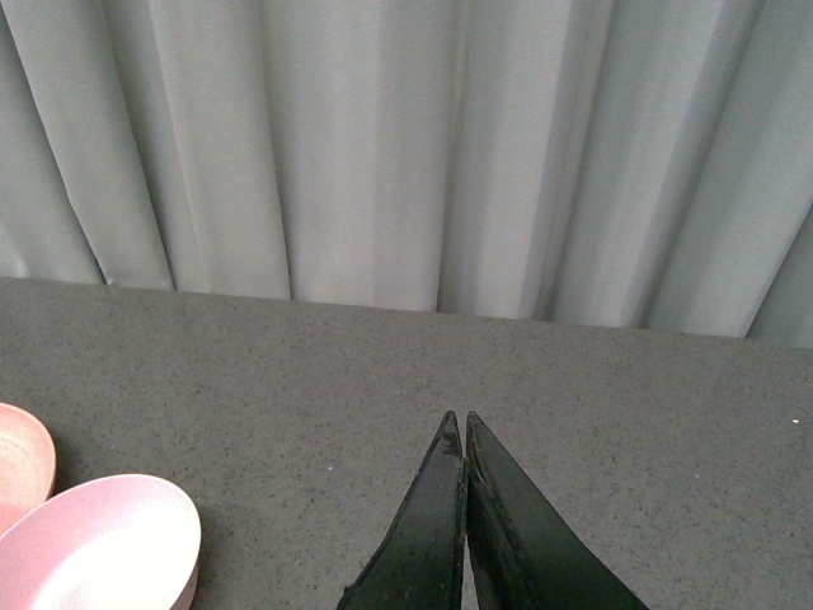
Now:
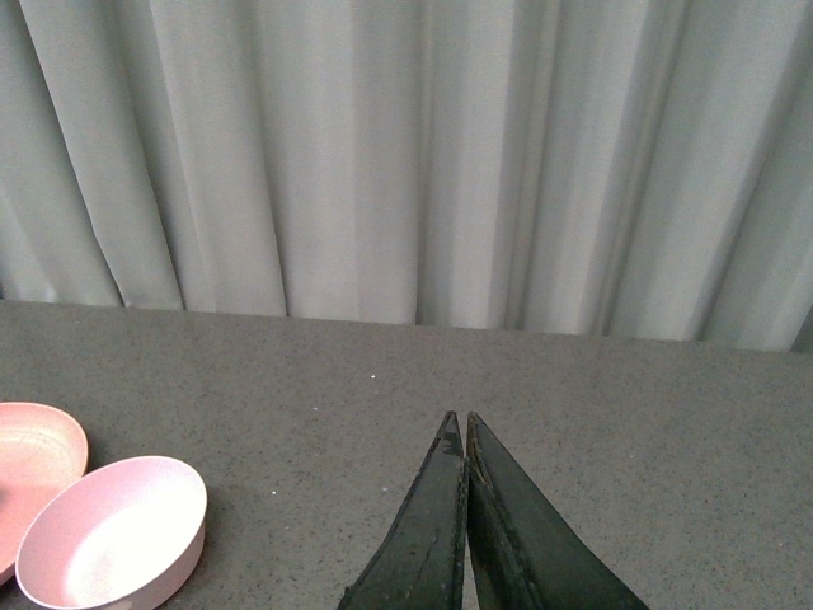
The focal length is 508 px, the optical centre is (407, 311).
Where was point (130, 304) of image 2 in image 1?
[112, 281]
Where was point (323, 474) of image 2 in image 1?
[339, 493]
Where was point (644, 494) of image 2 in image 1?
[719, 524]
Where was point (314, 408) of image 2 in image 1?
[326, 410]
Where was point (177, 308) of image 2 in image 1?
[166, 287]
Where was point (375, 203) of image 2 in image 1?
[399, 172]
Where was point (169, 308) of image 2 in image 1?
[157, 287]
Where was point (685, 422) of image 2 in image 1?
[753, 434]
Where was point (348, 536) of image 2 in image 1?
hidden
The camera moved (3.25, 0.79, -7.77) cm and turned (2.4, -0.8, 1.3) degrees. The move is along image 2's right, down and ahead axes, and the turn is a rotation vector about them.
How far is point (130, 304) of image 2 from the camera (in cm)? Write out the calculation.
Same point in image 1: (112, 281)
Lens distortion: small
Corrected for the turn = (112, 281) rotated by (-2.4, 0.8, -1.3) degrees = (121, 309)
Shift in x = 121 − 130 = -9 px, too small to triangulate
Estimated depth ≈ 68.4 cm
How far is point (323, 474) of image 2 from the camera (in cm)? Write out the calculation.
Same point in image 1: (339, 493)
Lens distortion: small
Corrected for the turn = (339, 493) rotated by (-2.4, 0.8, -1.3) degrees = (350, 518)
Shift in y = 518 − 474 = 44 px
Pixels from centre = 518 − 311 = 207 px
Depth = (focal length × move down − pixels from centre × move ahead) ÷ shift = (508 × 0.79 − 207 × (-7.77)) ÷ 44 = (401.32 − (-1608.39)) ÷ 44 = 2009.71 ÷ 44 = 45.7 cm
